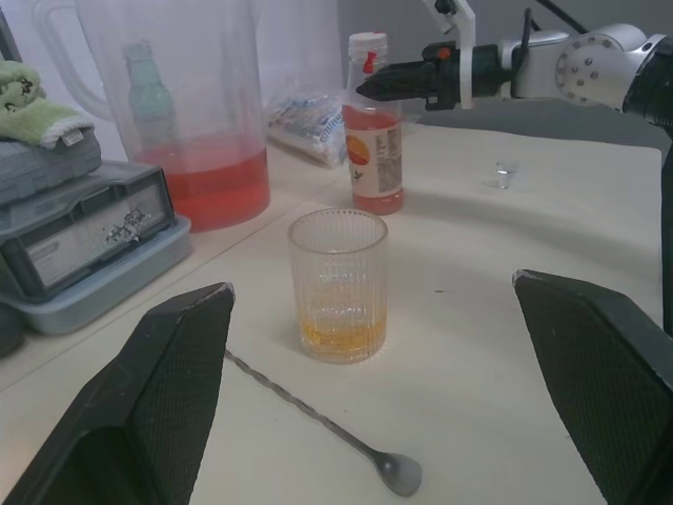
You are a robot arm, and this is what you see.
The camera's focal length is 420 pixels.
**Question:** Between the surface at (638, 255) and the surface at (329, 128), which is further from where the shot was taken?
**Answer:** the surface at (329, 128)

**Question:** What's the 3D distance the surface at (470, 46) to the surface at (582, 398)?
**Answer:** 39.3 centimetres

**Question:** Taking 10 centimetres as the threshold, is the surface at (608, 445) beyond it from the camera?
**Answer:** nope

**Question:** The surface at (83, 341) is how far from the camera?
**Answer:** 33.8 centimetres

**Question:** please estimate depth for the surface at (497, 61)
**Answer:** 38.3 centimetres

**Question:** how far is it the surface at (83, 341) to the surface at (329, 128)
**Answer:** 45.2 centimetres

